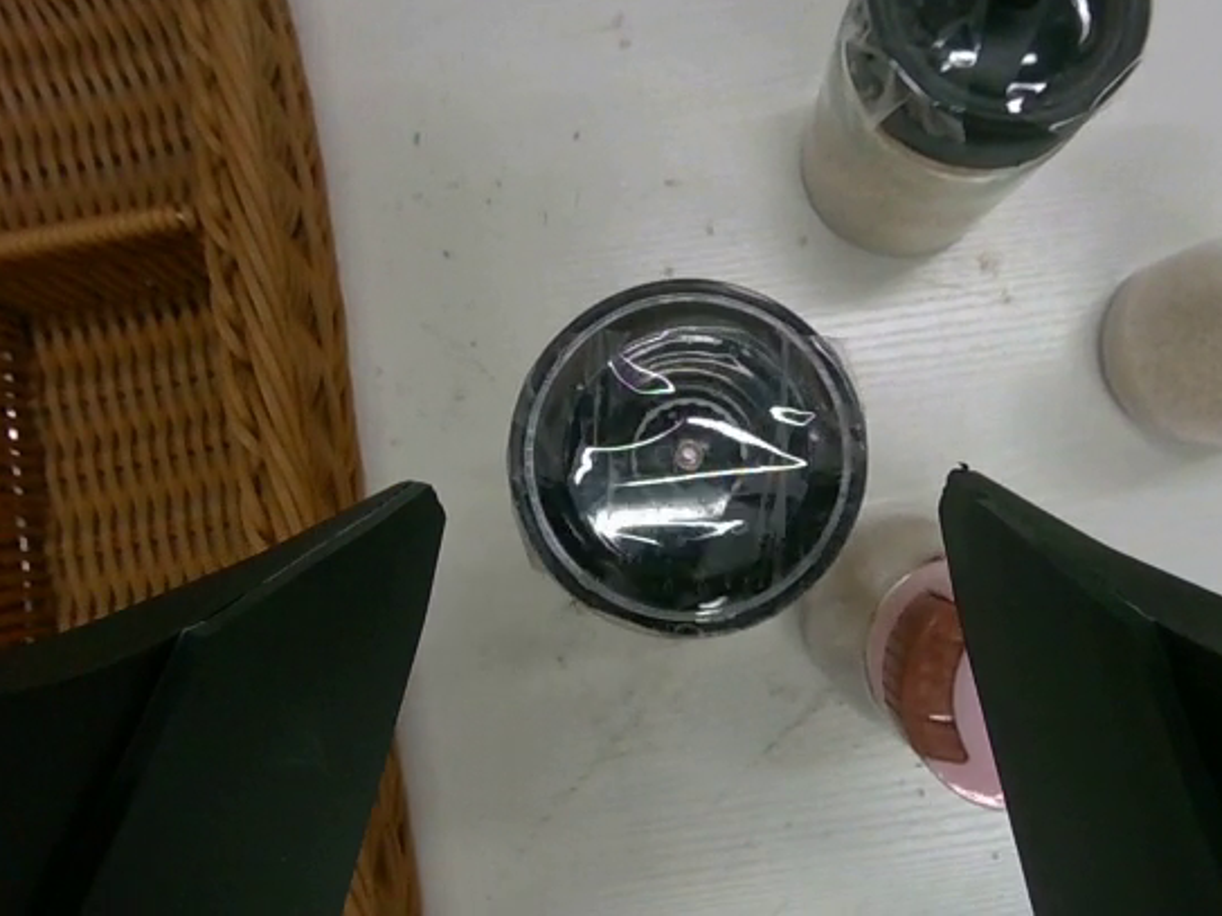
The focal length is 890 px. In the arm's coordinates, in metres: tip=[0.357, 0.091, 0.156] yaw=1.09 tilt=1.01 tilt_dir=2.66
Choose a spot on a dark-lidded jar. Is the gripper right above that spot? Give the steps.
Dark-lidded jar: pixel (685, 455)
Spot straight below the gripper: (689, 498)
Error right in the image: about -0.001 m
Error up in the image: about 0.008 m
Image right, in the arm's axes = (cos(yaw), sin(yaw)) = (cos(1.09), sin(1.09)) = (0.462, 0.887)
Image up, in the arm's axes = (-sin(yaw), cos(yaw)) = (-0.887, 0.462)
Move = error right * image right + error up * image up = -0.001 * (0.462, 0.887) + 0.008 * (-0.887, 0.462) = (-0.008, 0.003) m
Goal = tip + move = (0.357, 0.091) + (-0.008, 0.003) = (0.349, 0.094) m
Length of the move = sqrt((-0.008)^2 + 0.003^2) = 0.009 m
Lined up (within 0.02 m)? 0.009 < 0.02, so yes
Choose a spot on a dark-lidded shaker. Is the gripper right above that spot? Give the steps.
Dark-lidded shaker: pixel (982, 5)
Spot straight below the gripper: (689, 498)
Error right in the image: about 0.063 m
Error up in the image: about 0.102 m
Image right, in the arm's axes = (cos(yaw), sin(yaw)) = (cos(1.09), sin(1.09)) = (0.462, 0.887)
Image up, in the arm's axes = (-sin(yaw), cos(yaw)) = (-0.887, 0.462)
Move = error right * image right + error up * image up = 0.063 * (0.462, 0.887) + 0.102 * (-0.887, 0.462) = (-0.061, 0.103) m
Goal = tip + move = (0.357, 0.091) + (-0.061, 0.103) = (0.296, 0.194) m
Length of the move = sqrt((-0.061)^2 + 0.103^2) = 0.120 m
Lined up (within 0.02 m)? 0.120 >= 0.02, so no
